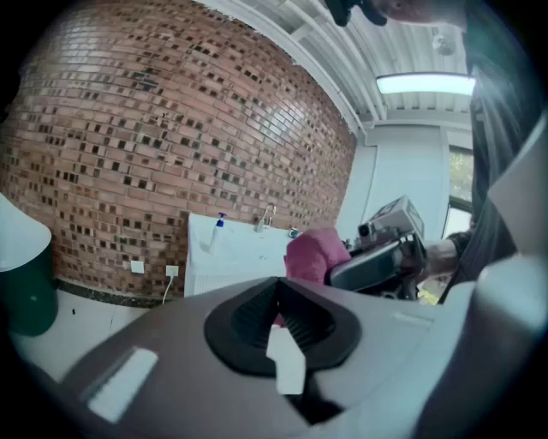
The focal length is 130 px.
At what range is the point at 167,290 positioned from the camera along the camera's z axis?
2.326 feet

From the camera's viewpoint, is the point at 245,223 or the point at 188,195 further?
the point at 245,223

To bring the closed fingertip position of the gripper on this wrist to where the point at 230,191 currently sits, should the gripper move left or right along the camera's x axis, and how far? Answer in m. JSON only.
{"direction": "left", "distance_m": 0.317}

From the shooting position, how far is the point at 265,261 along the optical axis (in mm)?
615

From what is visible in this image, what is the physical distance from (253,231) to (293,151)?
77.7 centimetres

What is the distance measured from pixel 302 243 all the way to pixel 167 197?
0.841m

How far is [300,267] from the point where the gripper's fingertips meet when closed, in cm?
2.4

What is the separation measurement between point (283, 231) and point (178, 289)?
101.2 cm

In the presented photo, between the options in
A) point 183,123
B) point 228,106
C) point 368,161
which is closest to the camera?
point 183,123

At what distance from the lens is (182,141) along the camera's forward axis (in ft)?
1.965

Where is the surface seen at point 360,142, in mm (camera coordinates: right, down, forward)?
(1424, -1243, 1773)

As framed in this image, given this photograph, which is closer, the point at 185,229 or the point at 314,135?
the point at 185,229

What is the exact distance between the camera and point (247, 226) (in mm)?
967

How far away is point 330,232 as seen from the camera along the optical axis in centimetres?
14.8

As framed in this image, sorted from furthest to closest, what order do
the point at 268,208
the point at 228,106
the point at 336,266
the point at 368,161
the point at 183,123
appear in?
the point at 368,161 > the point at 268,208 > the point at 228,106 > the point at 183,123 > the point at 336,266

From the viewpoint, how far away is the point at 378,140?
1.552 m

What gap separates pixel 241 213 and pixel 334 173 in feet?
4.258

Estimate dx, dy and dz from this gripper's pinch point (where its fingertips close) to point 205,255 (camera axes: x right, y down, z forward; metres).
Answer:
(-0.283, 0.100, 0.355)

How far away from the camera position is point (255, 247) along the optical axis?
75.3cm

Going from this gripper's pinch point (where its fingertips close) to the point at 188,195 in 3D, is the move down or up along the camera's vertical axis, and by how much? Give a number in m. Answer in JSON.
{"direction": "up", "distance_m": 0.180}

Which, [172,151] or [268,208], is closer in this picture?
[172,151]

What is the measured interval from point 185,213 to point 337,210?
6.081 feet

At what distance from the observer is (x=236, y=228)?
88.9 cm

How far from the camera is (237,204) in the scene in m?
0.911

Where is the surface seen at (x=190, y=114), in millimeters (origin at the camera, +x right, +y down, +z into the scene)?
(-509, -613, 570)

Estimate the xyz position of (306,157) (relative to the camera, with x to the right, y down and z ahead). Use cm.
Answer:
(30.2, -58.4, 119.0)

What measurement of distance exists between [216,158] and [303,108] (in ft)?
3.231
